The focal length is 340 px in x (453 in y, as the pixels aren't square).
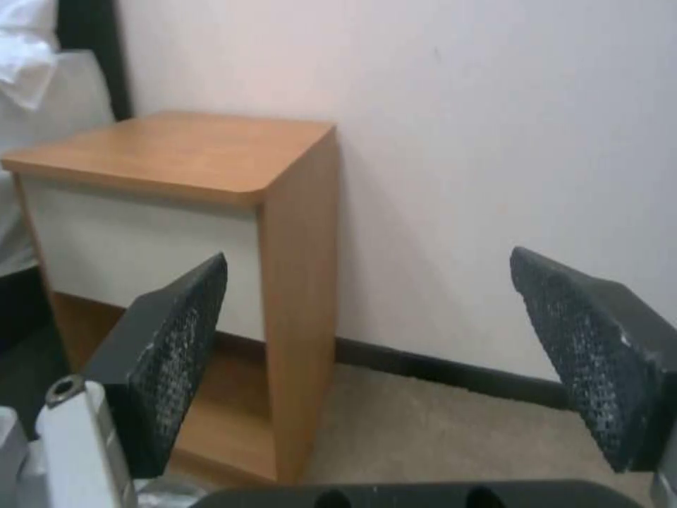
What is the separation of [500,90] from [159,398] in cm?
64.2

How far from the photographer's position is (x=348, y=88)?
64.4 cm

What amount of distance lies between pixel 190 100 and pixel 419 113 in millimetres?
477

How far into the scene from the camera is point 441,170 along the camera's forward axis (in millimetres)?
652

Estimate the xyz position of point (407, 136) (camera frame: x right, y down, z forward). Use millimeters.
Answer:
(128, -164, 646)

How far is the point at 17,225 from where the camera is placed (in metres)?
0.534

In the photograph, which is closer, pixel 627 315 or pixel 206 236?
pixel 627 315

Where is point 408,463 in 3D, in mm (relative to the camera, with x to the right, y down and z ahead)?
(133, 306, 654)

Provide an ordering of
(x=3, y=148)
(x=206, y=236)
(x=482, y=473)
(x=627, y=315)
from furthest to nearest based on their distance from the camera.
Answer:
(x=482, y=473), (x=3, y=148), (x=206, y=236), (x=627, y=315)

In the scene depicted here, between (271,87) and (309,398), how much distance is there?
46.0 cm

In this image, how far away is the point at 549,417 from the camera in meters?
0.737

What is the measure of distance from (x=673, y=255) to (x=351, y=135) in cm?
60.6

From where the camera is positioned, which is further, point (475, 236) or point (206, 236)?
point (475, 236)

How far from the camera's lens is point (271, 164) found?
45.7 cm

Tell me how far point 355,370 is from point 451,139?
454mm

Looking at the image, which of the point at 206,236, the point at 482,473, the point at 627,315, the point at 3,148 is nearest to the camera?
the point at 627,315

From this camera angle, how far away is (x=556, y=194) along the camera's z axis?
2.026 feet

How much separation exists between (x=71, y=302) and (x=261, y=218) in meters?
0.406

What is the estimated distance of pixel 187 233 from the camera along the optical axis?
429 mm

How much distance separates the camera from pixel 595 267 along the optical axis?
2.108 feet

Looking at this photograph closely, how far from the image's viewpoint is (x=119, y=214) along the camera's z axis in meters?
0.447

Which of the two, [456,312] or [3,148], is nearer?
[3,148]

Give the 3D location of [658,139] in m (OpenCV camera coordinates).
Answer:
(0.523, -0.138, 0.554)
